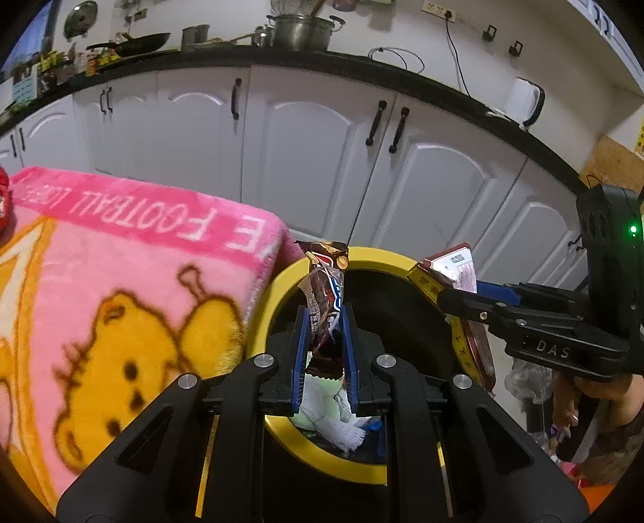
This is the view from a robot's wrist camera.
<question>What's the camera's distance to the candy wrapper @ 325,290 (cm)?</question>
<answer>12.0</answer>
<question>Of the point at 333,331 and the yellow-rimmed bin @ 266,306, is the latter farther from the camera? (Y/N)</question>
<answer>Y</answer>
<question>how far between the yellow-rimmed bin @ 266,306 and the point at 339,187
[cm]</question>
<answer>53.1</answer>
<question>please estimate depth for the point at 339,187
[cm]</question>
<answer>69.2</answer>
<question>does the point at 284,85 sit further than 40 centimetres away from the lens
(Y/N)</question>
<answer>Y</answer>
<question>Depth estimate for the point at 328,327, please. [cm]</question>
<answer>10.6</answer>
